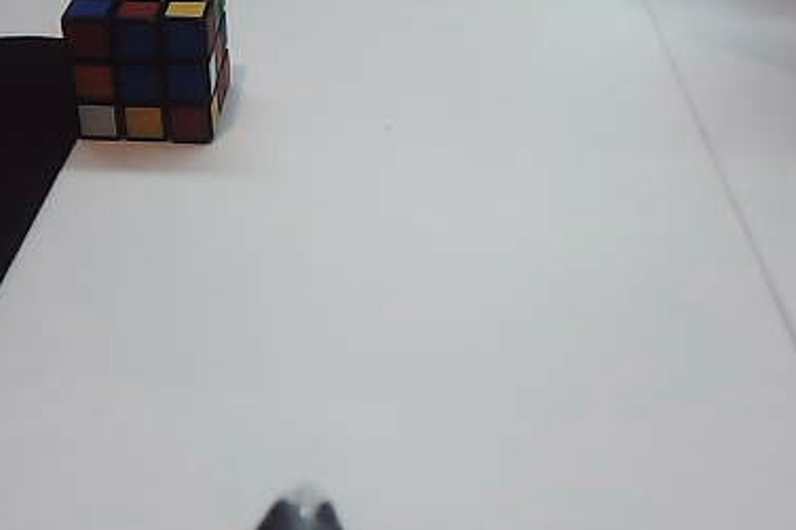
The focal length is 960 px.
- Fingertips to the cube located at [146, 55]: how far? Reply in plain English.
- Around 12.4 inches to the cube located at [146, 55].
